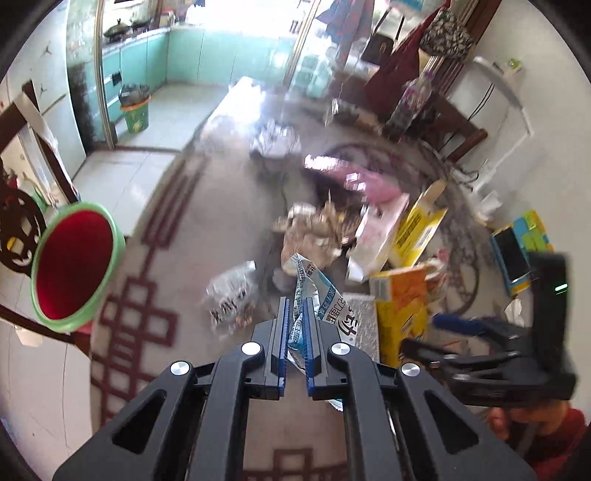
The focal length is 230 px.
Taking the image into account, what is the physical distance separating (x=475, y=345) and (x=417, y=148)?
62.7 centimetres

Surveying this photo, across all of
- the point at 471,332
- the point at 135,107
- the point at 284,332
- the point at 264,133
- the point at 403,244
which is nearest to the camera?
the point at 284,332

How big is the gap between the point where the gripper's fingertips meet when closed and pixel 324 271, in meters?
0.158

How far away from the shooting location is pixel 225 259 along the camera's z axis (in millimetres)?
254

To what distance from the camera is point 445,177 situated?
0.593 m

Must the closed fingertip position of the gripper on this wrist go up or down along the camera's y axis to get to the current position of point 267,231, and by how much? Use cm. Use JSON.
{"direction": "up", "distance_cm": 5.8}

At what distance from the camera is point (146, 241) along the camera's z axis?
0.765 feet

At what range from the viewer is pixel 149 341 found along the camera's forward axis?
18.2 centimetres

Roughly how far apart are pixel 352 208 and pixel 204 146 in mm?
269

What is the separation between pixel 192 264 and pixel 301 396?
0.612 feet

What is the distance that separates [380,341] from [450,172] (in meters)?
0.712

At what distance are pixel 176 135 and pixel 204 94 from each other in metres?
0.884

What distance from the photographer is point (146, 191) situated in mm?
1112

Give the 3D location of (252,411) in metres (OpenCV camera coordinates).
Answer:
(-0.043, 0.160, 0.179)

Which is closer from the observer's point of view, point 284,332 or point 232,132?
point 284,332

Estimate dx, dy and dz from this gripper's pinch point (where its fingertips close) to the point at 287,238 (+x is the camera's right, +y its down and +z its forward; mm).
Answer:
(-10, -47, 126)

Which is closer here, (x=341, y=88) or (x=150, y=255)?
(x=150, y=255)

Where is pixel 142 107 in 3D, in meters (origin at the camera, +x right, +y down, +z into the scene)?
(-1.185, -1.089, 1.195)

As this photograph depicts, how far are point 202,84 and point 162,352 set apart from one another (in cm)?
288.4

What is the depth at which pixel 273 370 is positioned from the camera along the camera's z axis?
0.073 metres

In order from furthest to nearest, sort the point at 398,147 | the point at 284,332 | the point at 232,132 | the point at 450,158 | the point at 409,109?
the point at 450,158 > the point at 398,147 > the point at 409,109 > the point at 232,132 > the point at 284,332

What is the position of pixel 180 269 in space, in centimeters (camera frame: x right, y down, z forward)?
(-13.0, 2.3, 23.2)

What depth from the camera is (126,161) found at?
117.2 centimetres

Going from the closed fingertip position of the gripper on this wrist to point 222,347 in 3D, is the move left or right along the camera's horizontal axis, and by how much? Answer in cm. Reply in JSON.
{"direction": "left", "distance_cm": 7.3}

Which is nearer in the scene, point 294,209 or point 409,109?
point 294,209

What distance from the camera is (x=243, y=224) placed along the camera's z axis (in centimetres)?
28.6

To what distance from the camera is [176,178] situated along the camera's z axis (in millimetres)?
291
